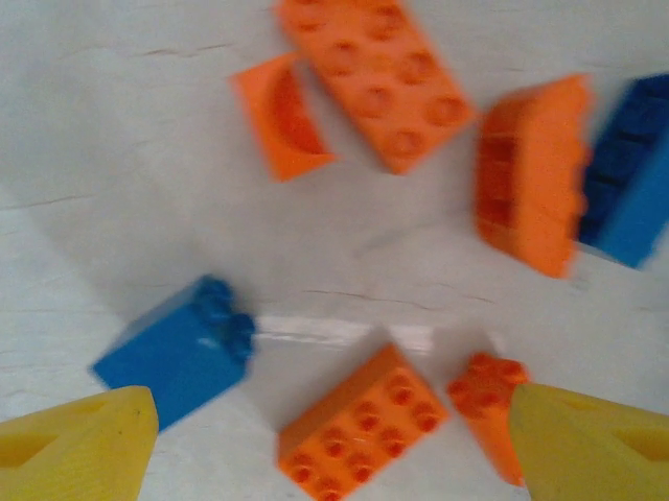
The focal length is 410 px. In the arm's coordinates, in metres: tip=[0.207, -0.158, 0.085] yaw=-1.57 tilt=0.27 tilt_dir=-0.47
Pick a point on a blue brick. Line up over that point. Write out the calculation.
Blue brick: at (625, 187)
Spot straight below the gripper: (308, 304)
Gap right in the picture ≈ 0.102 m
Gap up in the picture ≈ 0.046 m
Picture right, in the arm's axes = (cos(yaw), sin(yaw)) = (cos(-1.57), sin(-1.57)) = (0.001, -1.000)
Picture up, in the arm's axes = (-sin(yaw), cos(yaw)) = (1.000, 0.001)
Move = gap right × picture right + gap up × picture up = 0.102 × (0.001, -1.000) + 0.046 × (1.000, 0.001) = (0.046, -0.102) m
New position = tip + move = (0.207, -0.158) + (0.046, -0.102) = (0.253, -0.260) m
Length of the move = √(0.046² + (-0.102)²) = 0.112 m
Already lined up (within 0.02 m)? 0.112 ≥ 0.02, so no
